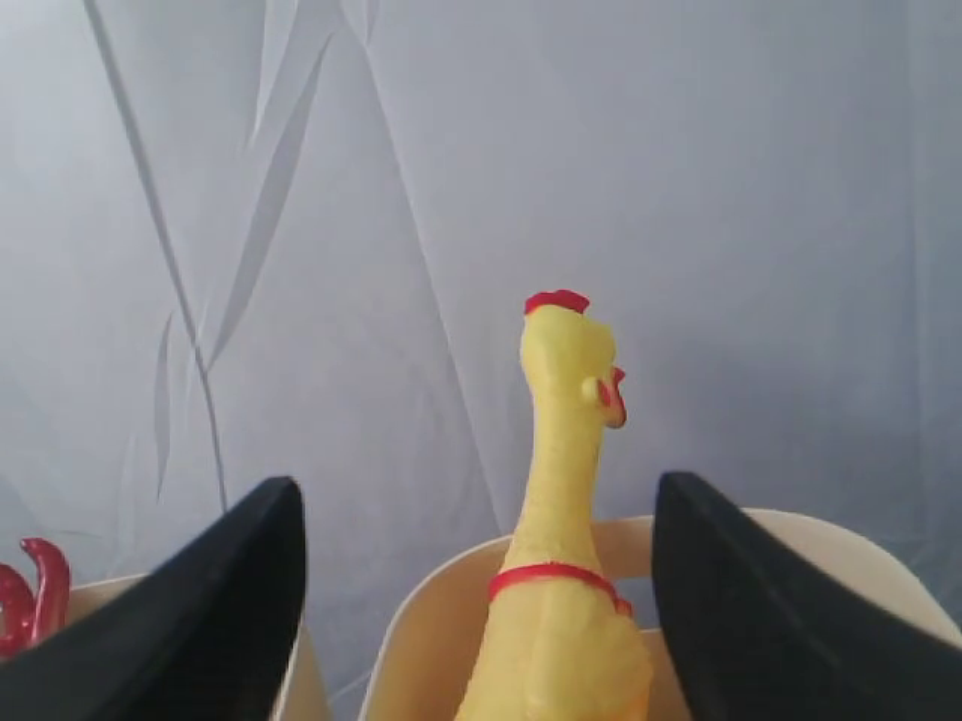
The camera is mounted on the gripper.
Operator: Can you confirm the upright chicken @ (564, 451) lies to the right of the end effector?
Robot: yes
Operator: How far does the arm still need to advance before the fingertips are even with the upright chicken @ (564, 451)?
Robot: That'd be 15.6cm.
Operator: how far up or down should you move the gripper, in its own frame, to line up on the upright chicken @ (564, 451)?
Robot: Go 7.6cm down.
